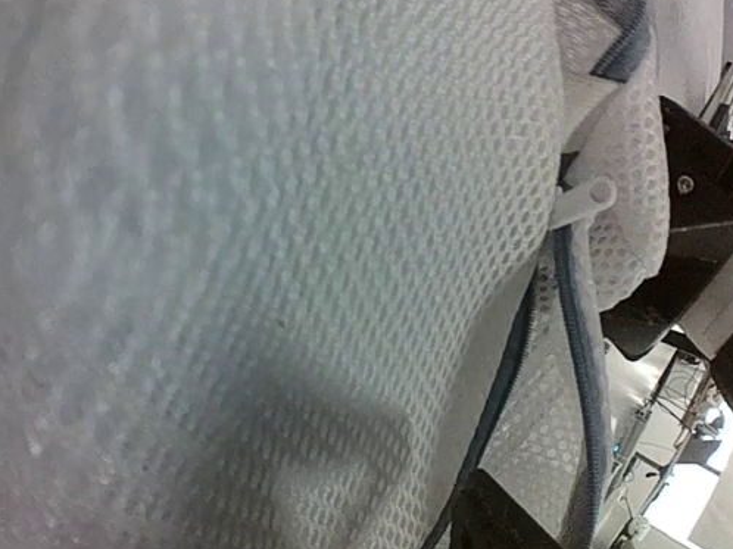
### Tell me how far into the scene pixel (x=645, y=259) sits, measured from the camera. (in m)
0.136

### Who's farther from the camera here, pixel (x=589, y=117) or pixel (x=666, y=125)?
pixel (x=666, y=125)

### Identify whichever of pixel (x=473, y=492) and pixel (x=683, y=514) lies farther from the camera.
pixel (x=683, y=514)

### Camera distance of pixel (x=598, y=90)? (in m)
0.122

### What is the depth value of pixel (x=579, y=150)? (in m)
0.127

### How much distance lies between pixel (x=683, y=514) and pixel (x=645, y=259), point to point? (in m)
4.379

